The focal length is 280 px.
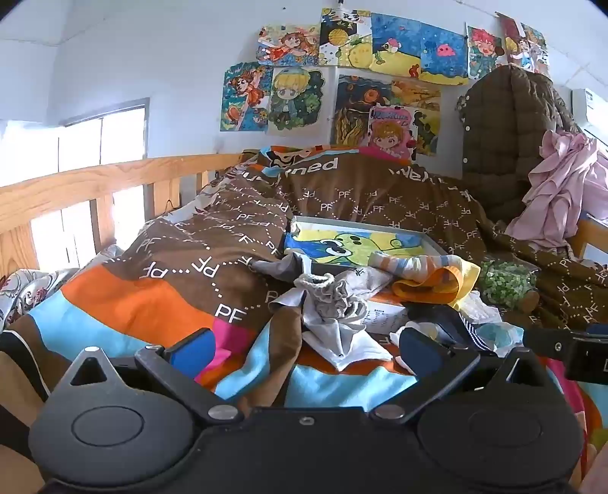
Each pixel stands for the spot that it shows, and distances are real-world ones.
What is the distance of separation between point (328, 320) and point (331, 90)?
1219 millimetres

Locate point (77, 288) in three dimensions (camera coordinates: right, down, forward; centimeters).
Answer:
(-24.2, 2.8, 22.6)

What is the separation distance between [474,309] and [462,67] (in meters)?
1.34

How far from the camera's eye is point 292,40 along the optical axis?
1.07m

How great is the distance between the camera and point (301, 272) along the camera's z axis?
1.118 feet

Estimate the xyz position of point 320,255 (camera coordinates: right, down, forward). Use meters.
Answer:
(0.026, -0.014, 0.576)

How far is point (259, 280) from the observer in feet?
1.21

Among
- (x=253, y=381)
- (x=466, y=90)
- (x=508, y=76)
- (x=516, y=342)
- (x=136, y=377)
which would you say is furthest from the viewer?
(x=466, y=90)

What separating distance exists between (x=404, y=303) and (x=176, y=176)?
0.59 m

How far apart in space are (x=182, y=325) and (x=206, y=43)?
1.53 metres

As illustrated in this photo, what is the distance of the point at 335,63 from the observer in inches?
43.37

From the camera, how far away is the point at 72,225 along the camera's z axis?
1437mm

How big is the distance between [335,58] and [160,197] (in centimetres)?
106.9

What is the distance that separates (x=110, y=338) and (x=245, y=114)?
1.30 meters

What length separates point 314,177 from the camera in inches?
32.99

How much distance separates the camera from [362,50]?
1061 mm

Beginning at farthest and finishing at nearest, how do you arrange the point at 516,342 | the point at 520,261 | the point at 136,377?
the point at 520,261 → the point at 516,342 → the point at 136,377

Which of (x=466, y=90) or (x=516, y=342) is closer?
(x=516, y=342)

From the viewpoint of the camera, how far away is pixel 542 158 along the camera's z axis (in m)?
0.63

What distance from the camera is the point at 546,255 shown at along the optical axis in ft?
1.58

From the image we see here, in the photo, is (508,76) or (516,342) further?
(508,76)

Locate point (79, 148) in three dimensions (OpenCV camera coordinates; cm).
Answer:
(-156.8, -77.7, 136.0)

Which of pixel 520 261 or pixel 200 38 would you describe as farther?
pixel 200 38
